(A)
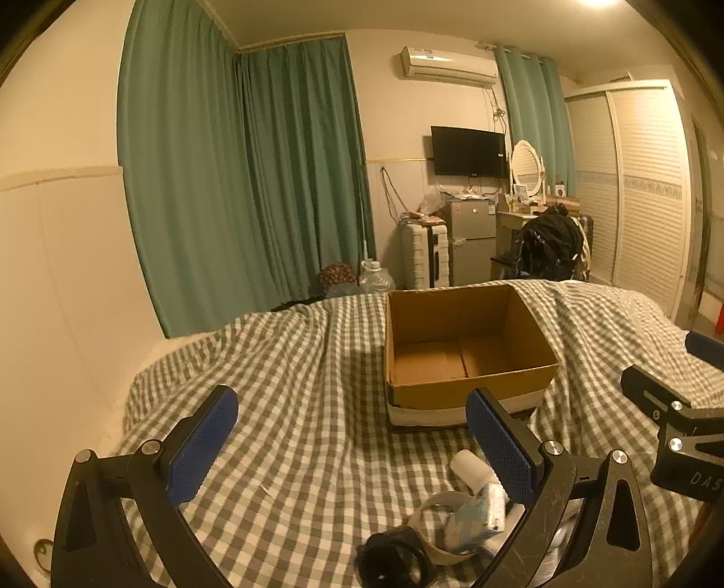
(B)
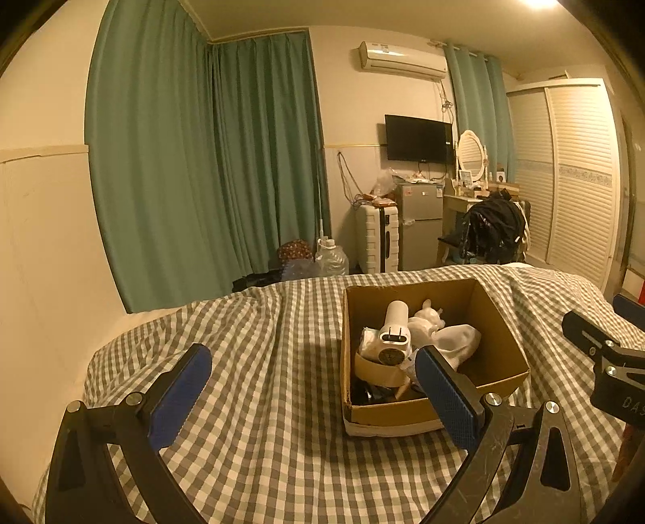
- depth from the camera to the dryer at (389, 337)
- About 0.28 metres
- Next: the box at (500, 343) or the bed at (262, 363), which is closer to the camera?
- The box
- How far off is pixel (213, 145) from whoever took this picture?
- About 1.83 metres
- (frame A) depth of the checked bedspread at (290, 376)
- About 0.37 metres
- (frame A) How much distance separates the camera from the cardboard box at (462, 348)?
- About 0.46 metres
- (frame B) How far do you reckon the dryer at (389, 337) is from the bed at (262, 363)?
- About 0.18 metres
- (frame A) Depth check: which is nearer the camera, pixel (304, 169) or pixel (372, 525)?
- Pixel (372, 525)
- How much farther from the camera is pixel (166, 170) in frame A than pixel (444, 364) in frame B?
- 0.76 metres
